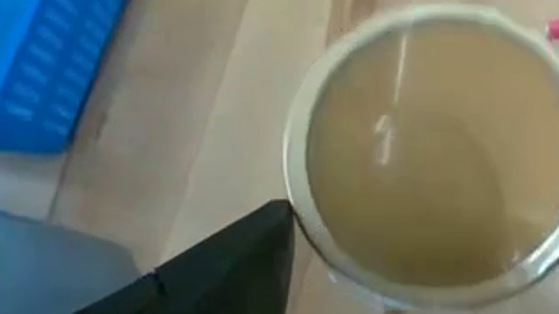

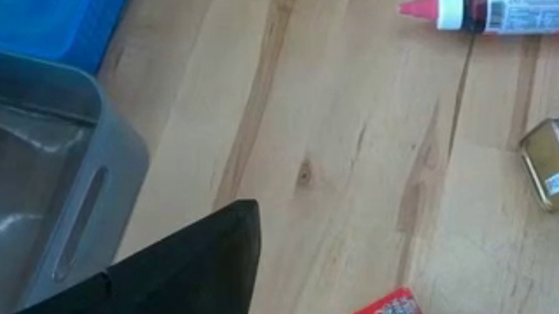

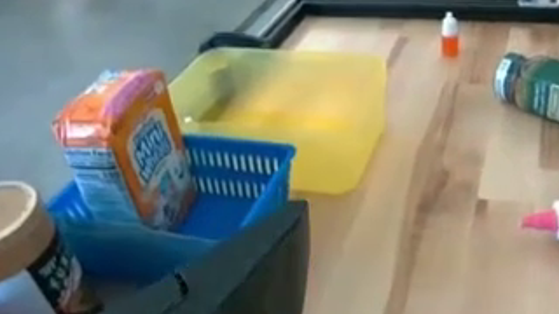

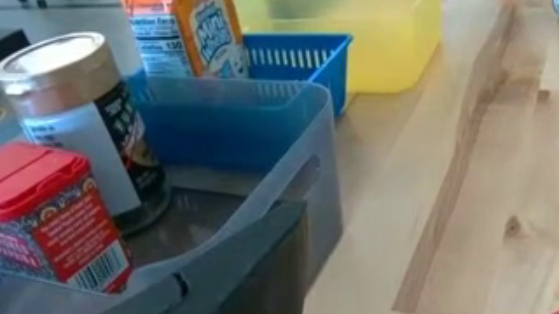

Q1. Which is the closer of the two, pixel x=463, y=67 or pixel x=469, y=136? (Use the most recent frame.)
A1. That would be pixel x=469, y=136.

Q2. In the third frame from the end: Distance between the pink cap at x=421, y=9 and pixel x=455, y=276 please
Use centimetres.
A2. Around 16.3 cm, point to point.

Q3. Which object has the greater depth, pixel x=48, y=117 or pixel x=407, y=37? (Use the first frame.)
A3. Pixel x=48, y=117.

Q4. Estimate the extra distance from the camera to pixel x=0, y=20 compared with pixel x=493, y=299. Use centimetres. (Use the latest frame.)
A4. Pixel x=0, y=20 is farther by 301.4 cm.

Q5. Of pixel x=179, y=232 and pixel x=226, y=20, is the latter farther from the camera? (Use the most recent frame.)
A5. yep

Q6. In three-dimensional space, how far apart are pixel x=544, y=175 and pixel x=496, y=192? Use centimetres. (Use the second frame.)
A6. Roughly 3.5 cm.

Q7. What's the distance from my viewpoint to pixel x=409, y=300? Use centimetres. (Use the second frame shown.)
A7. Close to 27.6 cm.

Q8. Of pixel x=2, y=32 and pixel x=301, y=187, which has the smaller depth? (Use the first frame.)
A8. Pixel x=301, y=187 is in front.

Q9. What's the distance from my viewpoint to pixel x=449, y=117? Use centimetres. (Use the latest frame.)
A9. I'd say 41.4 cm.

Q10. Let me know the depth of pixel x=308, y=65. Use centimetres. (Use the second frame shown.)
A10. Looks like 36.2 cm.

